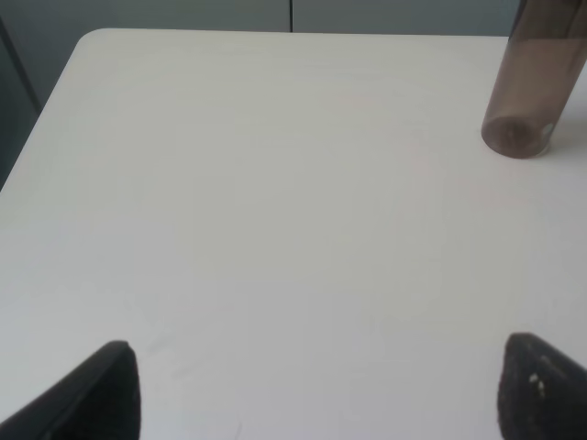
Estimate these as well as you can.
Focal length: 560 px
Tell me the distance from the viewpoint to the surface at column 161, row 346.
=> 392 millimeters
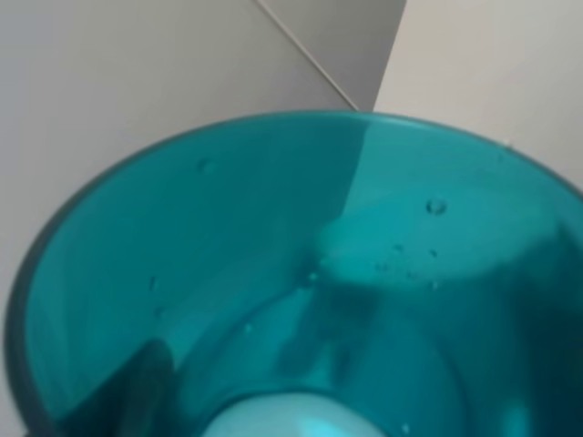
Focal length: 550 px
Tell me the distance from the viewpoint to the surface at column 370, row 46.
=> 508 millimeters
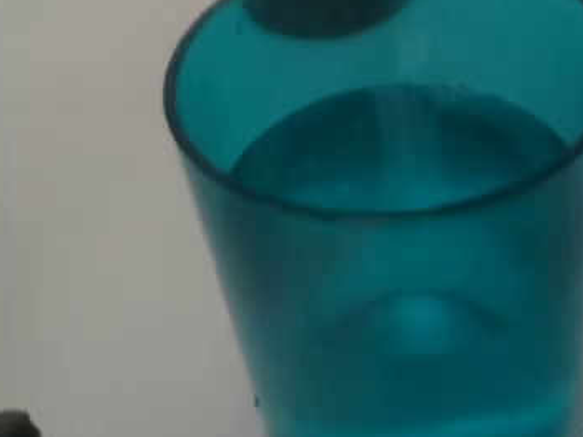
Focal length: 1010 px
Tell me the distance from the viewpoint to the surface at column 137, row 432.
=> 233 millimeters
